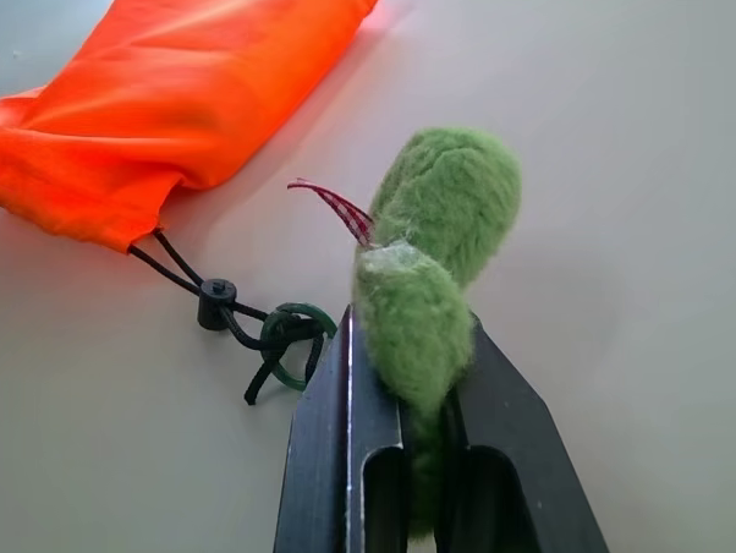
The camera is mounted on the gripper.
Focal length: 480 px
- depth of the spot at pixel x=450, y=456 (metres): 0.061
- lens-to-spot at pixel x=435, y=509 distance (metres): 0.065
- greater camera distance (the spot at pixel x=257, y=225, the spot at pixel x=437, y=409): spot at pixel x=257, y=225
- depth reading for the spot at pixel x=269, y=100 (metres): 0.192
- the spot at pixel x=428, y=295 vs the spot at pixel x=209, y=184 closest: spot at pixel x=428, y=295
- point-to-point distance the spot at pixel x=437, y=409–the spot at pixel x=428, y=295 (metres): 0.015
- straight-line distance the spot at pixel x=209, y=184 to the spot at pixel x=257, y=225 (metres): 0.024
